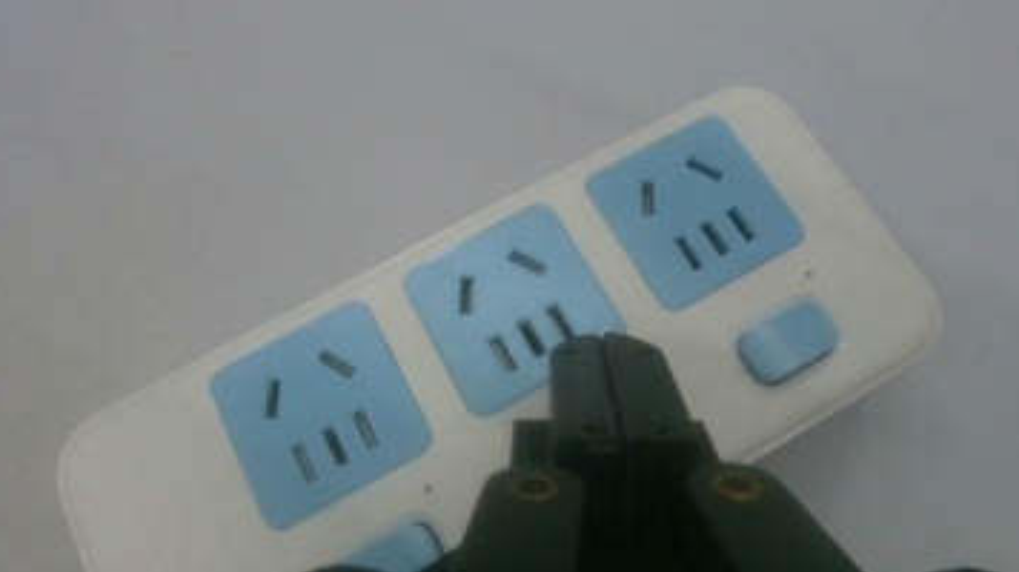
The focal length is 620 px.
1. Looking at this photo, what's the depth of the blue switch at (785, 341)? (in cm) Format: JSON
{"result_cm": 11.7}
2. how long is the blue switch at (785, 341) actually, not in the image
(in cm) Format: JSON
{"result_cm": 1.8}
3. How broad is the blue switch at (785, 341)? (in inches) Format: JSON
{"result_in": 0.4}
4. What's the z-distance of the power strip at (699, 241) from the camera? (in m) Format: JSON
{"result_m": 0.124}
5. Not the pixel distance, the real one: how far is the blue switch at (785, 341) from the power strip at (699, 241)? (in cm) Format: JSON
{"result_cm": 2.6}
